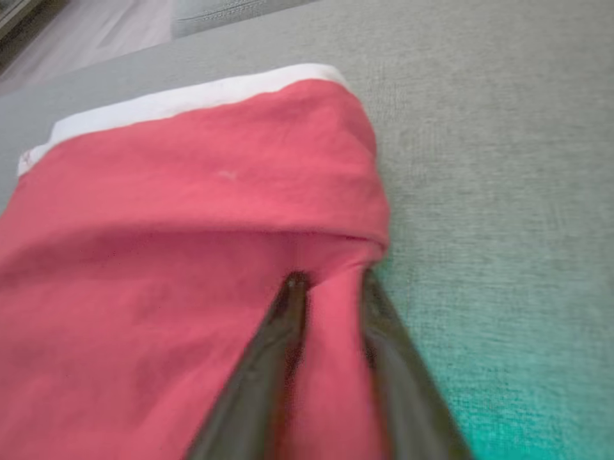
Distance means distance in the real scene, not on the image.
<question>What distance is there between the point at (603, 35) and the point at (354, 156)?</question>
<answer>5.9 inches</answer>
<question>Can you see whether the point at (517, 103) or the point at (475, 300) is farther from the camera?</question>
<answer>the point at (517, 103)</answer>
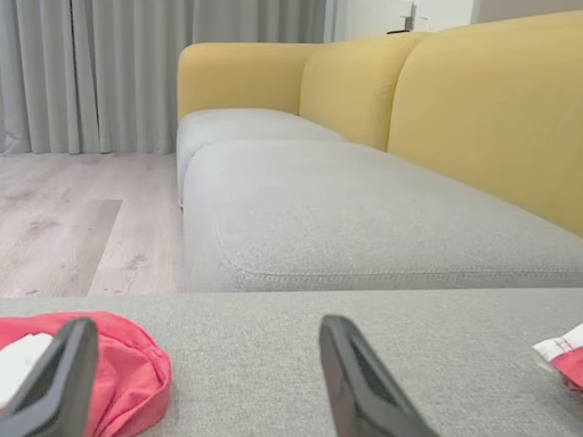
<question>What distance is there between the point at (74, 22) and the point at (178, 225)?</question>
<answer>84.1 inches</answer>
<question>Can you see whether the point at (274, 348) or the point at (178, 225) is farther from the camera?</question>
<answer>the point at (178, 225)</answer>
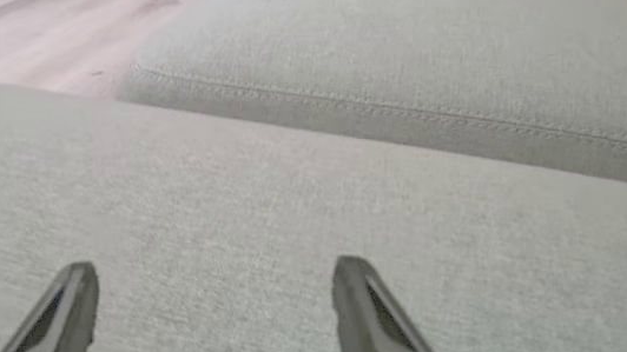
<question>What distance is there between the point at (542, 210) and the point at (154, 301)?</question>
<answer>6.3 inches</answer>
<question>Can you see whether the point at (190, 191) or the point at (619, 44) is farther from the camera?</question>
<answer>the point at (619, 44)</answer>
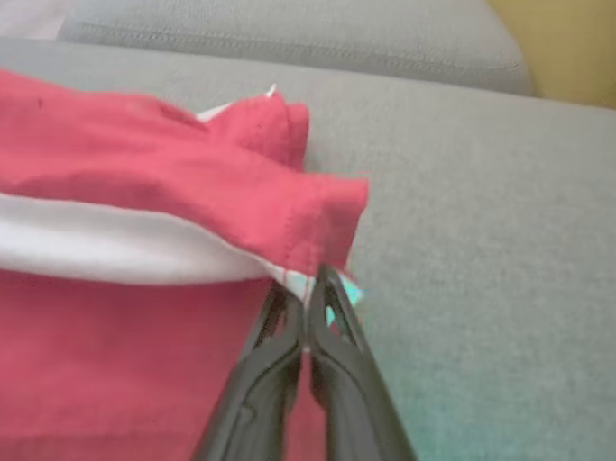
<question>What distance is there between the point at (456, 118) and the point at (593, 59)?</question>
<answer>11.9 inches</answer>
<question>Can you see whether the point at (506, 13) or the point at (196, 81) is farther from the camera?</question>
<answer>the point at (506, 13)</answer>
